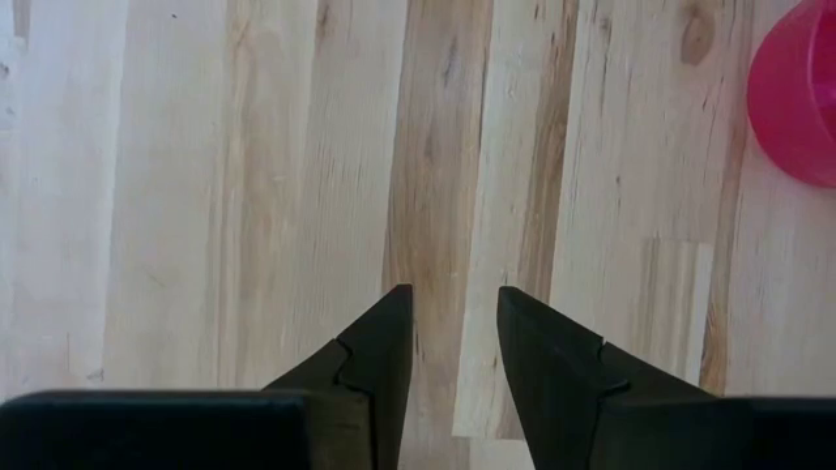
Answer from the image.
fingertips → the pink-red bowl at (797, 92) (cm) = 19.5
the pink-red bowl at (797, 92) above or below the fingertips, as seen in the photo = above
